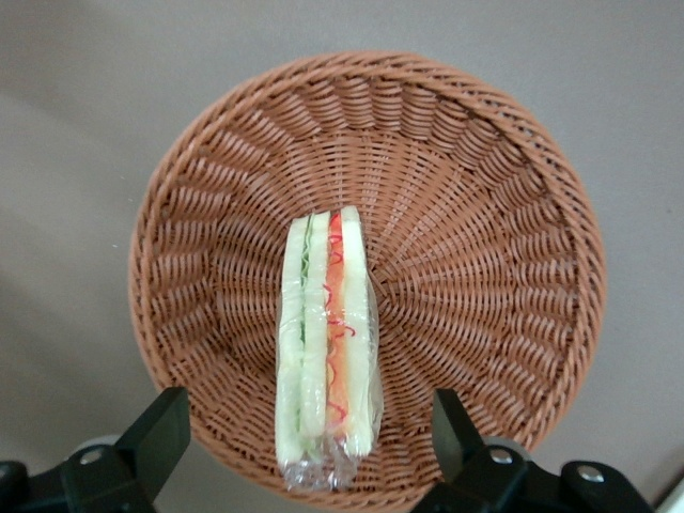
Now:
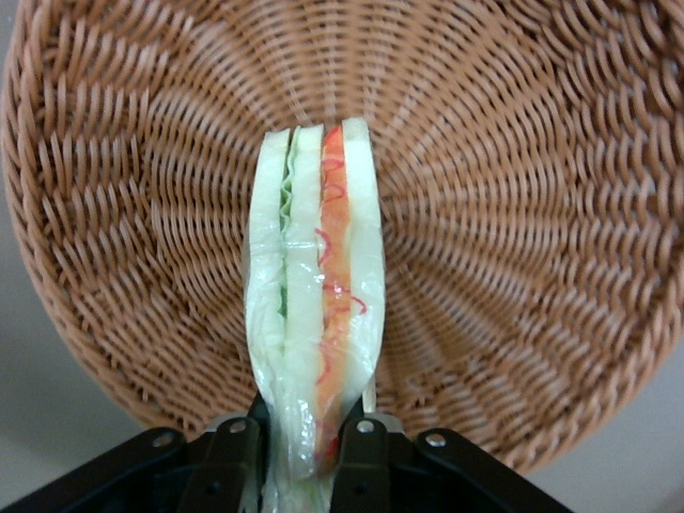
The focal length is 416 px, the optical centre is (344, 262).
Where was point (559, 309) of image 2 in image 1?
[513, 352]
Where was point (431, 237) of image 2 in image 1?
[416, 306]
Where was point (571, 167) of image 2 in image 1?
[508, 252]
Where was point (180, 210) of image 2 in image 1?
[237, 297]
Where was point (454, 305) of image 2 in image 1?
[438, 354]
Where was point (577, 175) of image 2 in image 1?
[513, 258]
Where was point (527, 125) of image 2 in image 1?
[474, 228]
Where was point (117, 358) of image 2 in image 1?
[198, 408]
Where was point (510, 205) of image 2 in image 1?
[469, 282]
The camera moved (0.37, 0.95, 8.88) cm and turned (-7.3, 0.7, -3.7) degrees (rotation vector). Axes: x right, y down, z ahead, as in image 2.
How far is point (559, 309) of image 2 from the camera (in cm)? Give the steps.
Same point in image 1: (513, 352)
Lens distortion: small
Without the rotation = (513, 352) rotated by (7.3, -0.7, 3.7) degrees = (499, 308)
Parallax in x = 499 - 559 = -60 px
Pixels from centre = 499 - 344 = 155 px
Depth = (focal length * move right - pixels from centre * move ahead) / parallax = (416 * 0.37 - 155 * 8.88) / (-60) = (153.92 - 1376.4) / (-60) = -1222.48 / (-60) = 20.4 cm
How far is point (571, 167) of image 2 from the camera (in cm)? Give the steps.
Same point in image 1: (508, 252)
Lens distortion: small
Without the rotation = (508, 252) rotated by (7.3, -0.7, 3.7) degrees = (506, 209)
Parallax in x = 506 - 571 = -65 px
Pixels from centre = 506 - 344 = 162 px
Depth = (focal length * move right - pixels from centre * move ahead) / parallax = (416 * 0.37 - 162 * 8.88) / (-65) = (153.92 - 1438.56) / (-65) = -1284.64 / (-65) = 19.8 cm
